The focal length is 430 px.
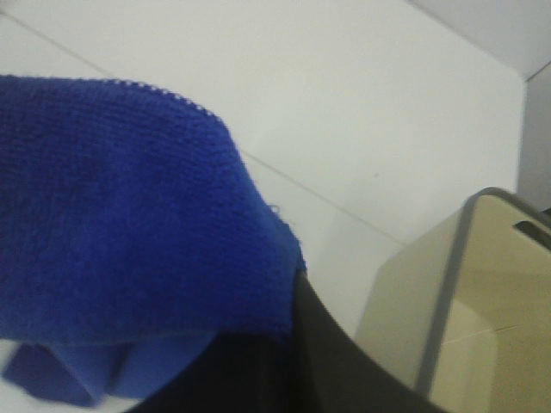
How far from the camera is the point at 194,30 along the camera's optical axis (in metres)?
0.70

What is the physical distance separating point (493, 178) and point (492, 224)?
327 millimetres

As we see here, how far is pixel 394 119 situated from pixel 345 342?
74.0 cm

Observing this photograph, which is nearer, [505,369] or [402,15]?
[505,369]

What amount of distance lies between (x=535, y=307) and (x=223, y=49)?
602 mm

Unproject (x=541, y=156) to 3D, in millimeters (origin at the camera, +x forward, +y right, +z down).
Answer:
(805, 493, -66)

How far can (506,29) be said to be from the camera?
900 mm

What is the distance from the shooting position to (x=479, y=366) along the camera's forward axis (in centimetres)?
61.8

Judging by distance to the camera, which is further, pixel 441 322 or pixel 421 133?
pixel 421 133

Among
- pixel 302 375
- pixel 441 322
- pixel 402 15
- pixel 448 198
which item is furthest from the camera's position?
pixel 402 15

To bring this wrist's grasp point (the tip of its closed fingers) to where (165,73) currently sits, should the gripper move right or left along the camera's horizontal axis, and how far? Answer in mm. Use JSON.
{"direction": "left", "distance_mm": 165}

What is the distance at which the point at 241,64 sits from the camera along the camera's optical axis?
0.71 m

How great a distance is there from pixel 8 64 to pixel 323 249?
1.607 feet

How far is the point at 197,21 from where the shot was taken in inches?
28.11

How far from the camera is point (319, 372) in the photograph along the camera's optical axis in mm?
71

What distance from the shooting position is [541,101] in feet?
2.90

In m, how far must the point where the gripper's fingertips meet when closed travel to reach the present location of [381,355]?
0.42

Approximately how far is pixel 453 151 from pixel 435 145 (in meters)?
0.04

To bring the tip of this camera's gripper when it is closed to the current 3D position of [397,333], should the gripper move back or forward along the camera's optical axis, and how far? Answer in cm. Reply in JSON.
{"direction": "forward", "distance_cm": 35.7}

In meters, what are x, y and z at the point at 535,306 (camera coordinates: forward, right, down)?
(0.597, 0.356, 0.158)

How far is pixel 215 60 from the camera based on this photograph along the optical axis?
69.2 cm

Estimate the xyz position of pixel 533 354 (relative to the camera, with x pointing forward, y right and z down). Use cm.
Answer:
(58.6, 34.7, 22.0)

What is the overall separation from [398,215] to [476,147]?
0.25 m

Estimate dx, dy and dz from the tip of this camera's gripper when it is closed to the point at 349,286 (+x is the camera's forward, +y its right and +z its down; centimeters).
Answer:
(48.7, 10.3, 10.2)

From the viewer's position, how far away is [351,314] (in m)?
0.59

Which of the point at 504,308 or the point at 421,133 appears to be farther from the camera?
the point at 421,133

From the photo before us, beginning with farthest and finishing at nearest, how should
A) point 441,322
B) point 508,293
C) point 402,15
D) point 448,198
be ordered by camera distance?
point 402,15
point 448,198
point 508,293
point 441,322
